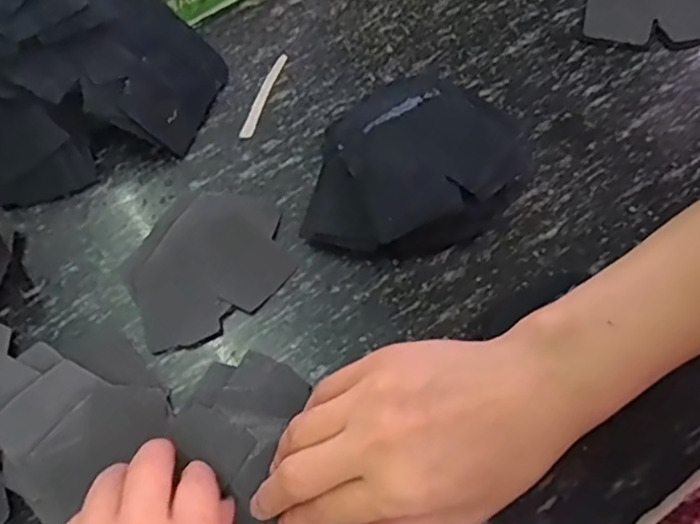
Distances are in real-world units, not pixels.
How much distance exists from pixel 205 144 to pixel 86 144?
0.228 feet

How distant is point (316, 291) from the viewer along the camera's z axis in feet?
1.141

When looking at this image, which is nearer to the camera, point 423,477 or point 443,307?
point 423,477

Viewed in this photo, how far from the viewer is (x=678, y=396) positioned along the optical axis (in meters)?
0.326

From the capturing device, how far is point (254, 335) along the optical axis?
13.34 inches

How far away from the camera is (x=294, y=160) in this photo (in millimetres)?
381

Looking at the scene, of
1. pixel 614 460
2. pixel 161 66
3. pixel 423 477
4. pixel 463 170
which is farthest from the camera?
pixel 161 66

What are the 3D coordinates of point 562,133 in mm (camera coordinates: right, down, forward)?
(130, -78, 382)

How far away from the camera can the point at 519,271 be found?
350mm

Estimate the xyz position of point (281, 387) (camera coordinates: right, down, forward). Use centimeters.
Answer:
(-3.5, 6.5, 32.3)

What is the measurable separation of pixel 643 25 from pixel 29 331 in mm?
416

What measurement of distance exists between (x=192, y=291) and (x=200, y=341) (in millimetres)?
28

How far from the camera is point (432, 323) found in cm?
34.1

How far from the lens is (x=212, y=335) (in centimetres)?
33.7

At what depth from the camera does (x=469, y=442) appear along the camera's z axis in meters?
0.246

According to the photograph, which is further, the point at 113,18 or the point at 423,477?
the point at 113,18

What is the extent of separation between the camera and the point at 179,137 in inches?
14.96

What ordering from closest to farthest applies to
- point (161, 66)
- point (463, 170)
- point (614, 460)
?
point (614, 460)
point (463, 170)
point (161, 66)

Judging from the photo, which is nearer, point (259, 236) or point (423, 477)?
point (423, 477)

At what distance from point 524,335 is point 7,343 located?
10.57 inches

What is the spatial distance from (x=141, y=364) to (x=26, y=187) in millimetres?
133

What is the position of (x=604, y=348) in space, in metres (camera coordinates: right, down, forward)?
(0.105, 0.036, 0.258)

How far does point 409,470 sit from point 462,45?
0.282 m
